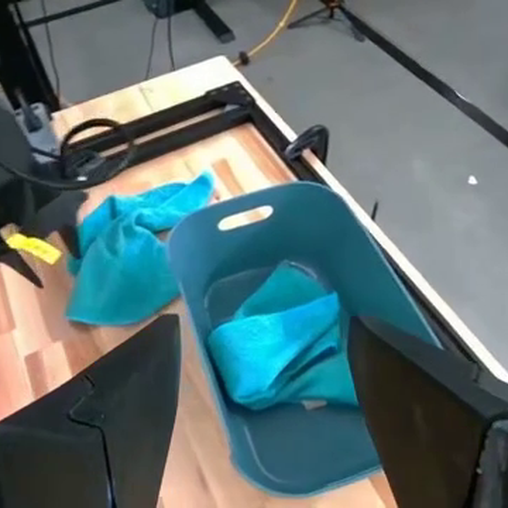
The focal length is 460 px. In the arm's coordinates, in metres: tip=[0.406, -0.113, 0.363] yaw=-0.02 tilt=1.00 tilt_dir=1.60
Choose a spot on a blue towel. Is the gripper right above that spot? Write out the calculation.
Blue towel: at (277, 347)
Going straight down, the gripper lands: below the picture
Error right in the picture ≈ 0.013 m
Error up in the picture ≈ 0.133 m
Picture right, in the arm's axes = (cos(yaw), sin(yaw)) = (cos(-0.02), sin(-0.02)) = (1.000, -0.020)
Picture up, in the arm's axes = (-sin(yaw), cos(yaw)) = (0.020, 1.000)
Move = error right × picture right + error up × picture up = 0.013 × (1.000, -0.020) + 0.133 × (0.020, 1.000) = (0.016, 0.133) m
New position = tip + move = (0.406, -0.113) + (0.016, 0.133) = (0.422, 0.020) m
Length of the move = √(0.016² + 0.133²) = 0.134 m
Lined up (within 0.02 m)? 0.134 ≥ 0.02, so no
